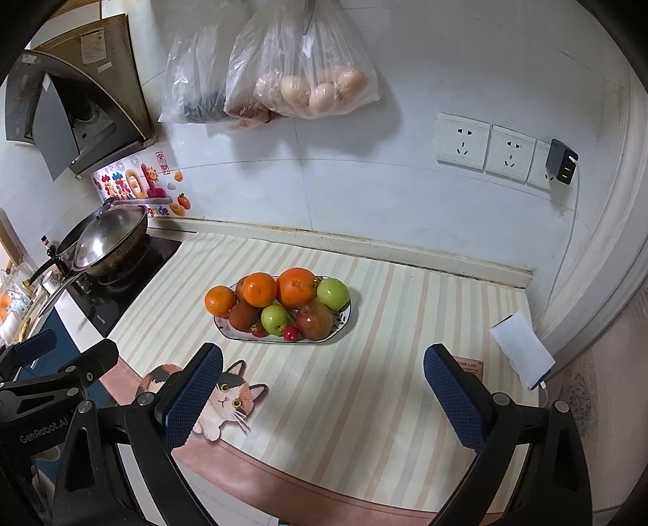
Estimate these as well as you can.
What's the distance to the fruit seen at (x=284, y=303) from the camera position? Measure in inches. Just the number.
18.1
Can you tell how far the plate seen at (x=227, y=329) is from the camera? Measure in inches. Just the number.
18.1
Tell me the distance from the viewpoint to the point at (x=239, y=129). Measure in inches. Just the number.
18.0
